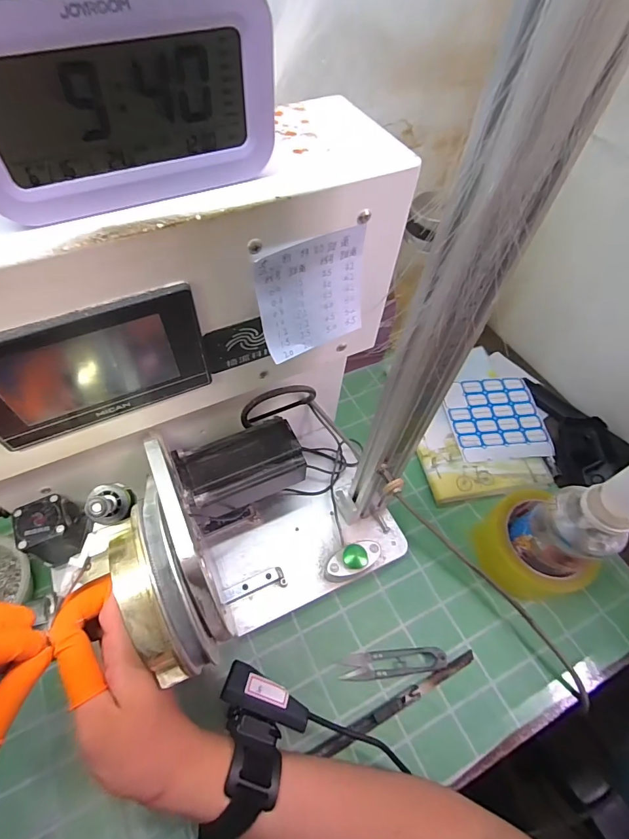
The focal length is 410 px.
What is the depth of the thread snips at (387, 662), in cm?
39.1
